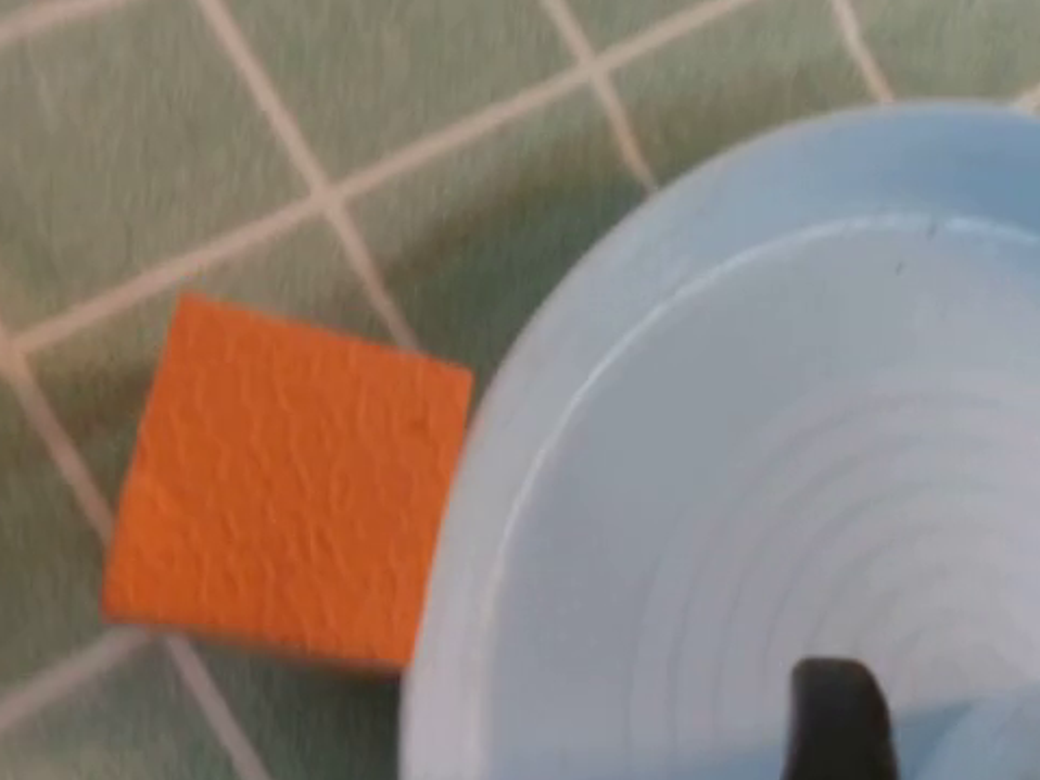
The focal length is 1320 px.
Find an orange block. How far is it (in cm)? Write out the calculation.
Position in the image: (289, 481)
Edge pixels: (249, 646), (324, 329)
Span in the image = sqrt((324 - 249)^2 + (646 - 329)^2) = 326 px
Actual span ≈ 3.9 cm
Distance = focal length * actual span / span in the image = 1320 * 3.9 / 326 = 15.8 cm
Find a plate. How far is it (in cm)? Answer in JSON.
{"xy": [617, 548], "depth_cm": 19.9}
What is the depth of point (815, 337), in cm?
22.0
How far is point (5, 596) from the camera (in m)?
0.173
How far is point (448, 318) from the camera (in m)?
0.202
